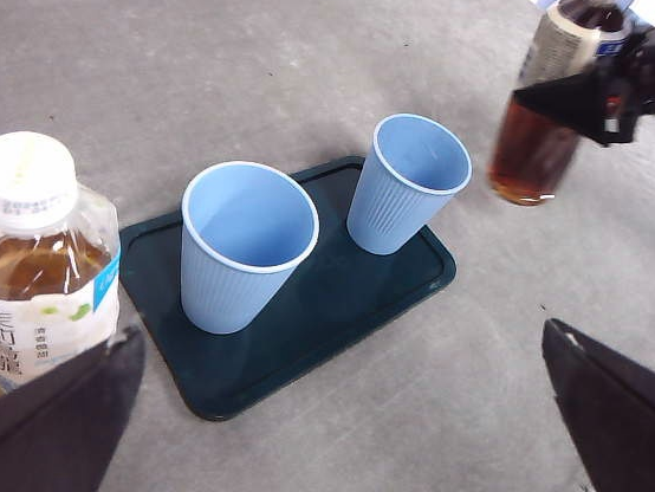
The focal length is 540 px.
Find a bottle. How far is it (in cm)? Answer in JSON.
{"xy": [38, 254], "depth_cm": 19.5}
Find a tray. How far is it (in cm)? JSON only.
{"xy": [345, 291], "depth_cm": 45.0}
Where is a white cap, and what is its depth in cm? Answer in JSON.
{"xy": [23, 169], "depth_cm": 18.0}
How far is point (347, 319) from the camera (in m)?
0.434
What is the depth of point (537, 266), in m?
0.554
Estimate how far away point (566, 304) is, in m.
0.536
